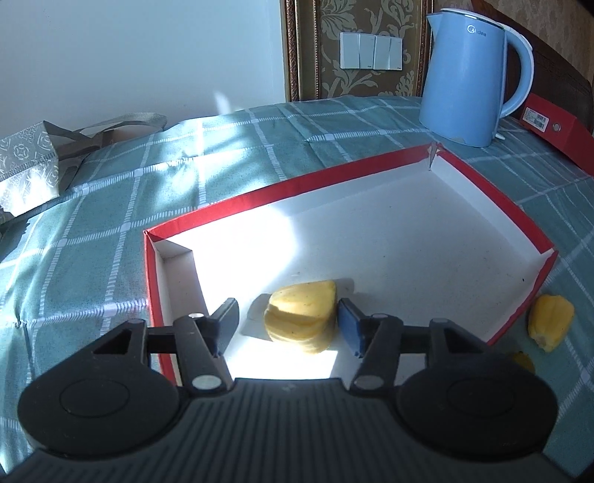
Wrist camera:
**Question:** Tell me by how much the spot at 150,157 is farther from the camera than the red tray at 260,201. (in millimetres)
**Answer:** Seen from the camera, the spot at 150,157 lies further off than the red tray at 260,201 by about 132 millimetres.

**Question:** Seen from the camera, which is farther off, the spot at 117,237 or the spot at 228,293?
**Answer:** Of the two, the spot at 117,237 and the spot at 228,293, the farther is the spot at 117,237.

**Question:** What's the camera depth reading for the spot at 397,91? (in millimetres)
**Answer:** From the lens, the spot at 397,91 is about 609 millimetres away.

**Question:** What is the Euclidean distance between the red tray at 260,201 and the spot at 228,293? (in millimetres)
**Answer:** In the real scene, the red tray at 260,201 and the spot at 228,293 are separated by 83 millimetres, point to point.

**Question:** How far into the scene is the spot at 308,12, counting from the camera? (in millimetres)
**Answer:** The spot at 308,12 has a depth from the camera of 426 millimetres.

**Question:** Determine the distance from the spot at 308,12 to the spot at 397,91. (in millimetres)
**Answer:** The spot at 397,91 lies at a distance from the spot at 308,12 of about 312 millimetres.

**Question:** Give the depth of the spot at 276,118 relative to the camera. (in millimetres)
**Answer:** Looking through the camera, the spot at 276,118 is about 438 millimetres away.

